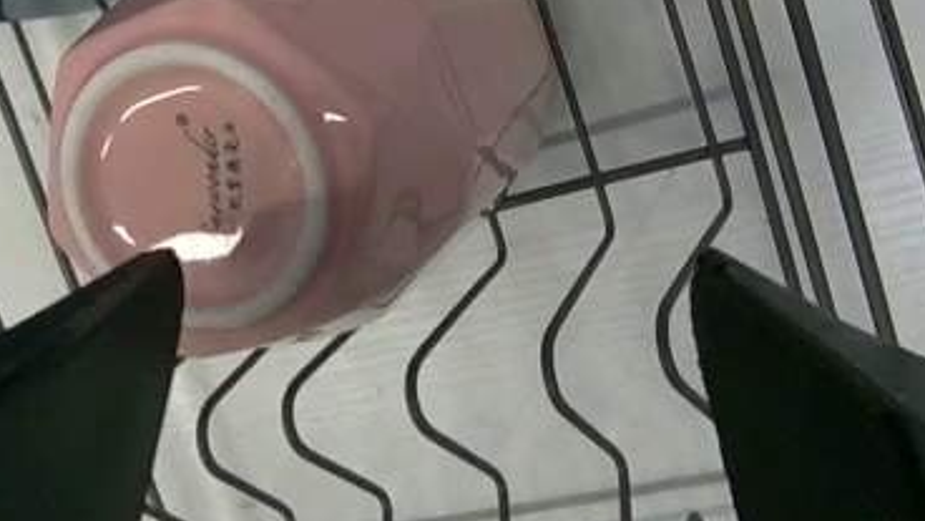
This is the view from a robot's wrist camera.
Toward the pale pink cup at (312, 94), does the dish rack at (458, 502) need to move up or down in the image?
up
If the gripper picked up the dish rack at (458, 502), would it bring it closer to the camera or farther from the camera to place it at the pale pink cup at (312, 94)?
closer
Which horizontal direction does the pale pink cup at (312, 94) take toward the dish rack at (458, 502) in this image, right or left?
right
